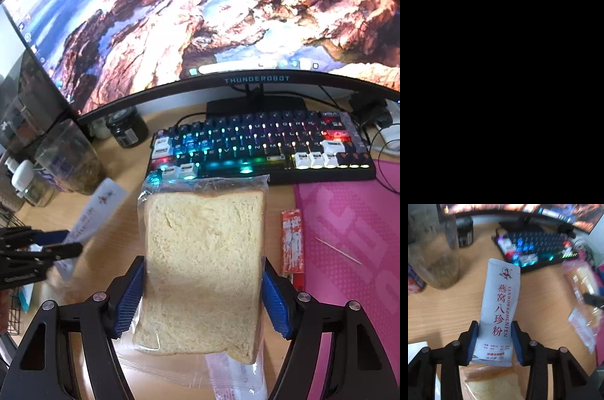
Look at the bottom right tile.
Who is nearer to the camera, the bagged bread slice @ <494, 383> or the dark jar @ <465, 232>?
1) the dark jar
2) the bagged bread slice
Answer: 2
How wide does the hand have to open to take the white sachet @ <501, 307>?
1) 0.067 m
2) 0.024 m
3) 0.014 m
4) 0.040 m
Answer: 4
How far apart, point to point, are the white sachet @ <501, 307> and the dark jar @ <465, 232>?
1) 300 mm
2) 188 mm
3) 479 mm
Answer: 2
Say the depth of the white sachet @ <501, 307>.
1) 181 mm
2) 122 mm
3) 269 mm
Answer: 2
